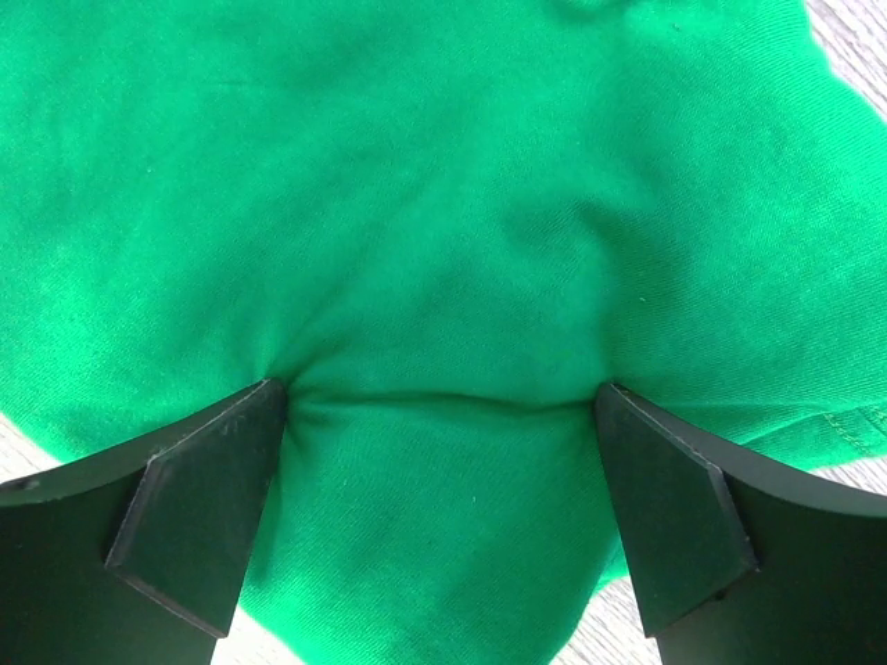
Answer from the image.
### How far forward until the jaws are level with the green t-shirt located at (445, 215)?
About 2.7 cm.

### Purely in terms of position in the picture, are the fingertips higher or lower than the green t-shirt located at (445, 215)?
Lower.

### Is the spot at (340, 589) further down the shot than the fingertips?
Yes.

